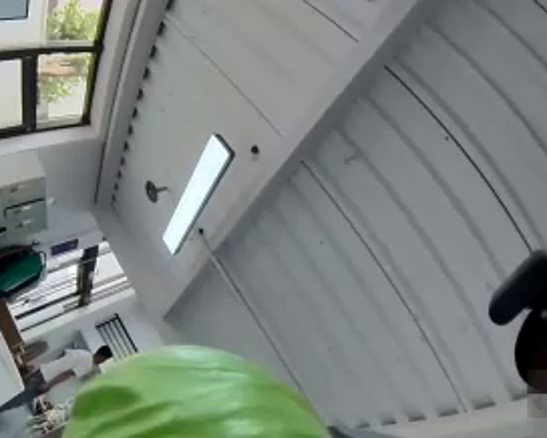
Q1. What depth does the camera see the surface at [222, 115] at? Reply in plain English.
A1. Along the camera's viewing axis, the surface at [222, 115] is 2.31m out.

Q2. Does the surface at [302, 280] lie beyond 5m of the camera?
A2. No

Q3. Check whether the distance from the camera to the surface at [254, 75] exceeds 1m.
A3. Yes

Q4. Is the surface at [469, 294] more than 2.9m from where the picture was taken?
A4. No

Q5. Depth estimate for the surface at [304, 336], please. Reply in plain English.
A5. From where the picture was taken, the surface at [304, 336] is about 2.29m away.

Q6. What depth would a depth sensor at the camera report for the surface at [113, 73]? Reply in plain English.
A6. The surface at [113, 73] has a depth from the camera of 2.72m.

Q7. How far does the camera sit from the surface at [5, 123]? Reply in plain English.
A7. The camera is separated from the surface at [5, 123] by 2.42m.

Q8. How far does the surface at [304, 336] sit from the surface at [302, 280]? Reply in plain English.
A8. A string stretched from the surface at [302, 280] to the surface at [304, 336] would measure 0.49m.

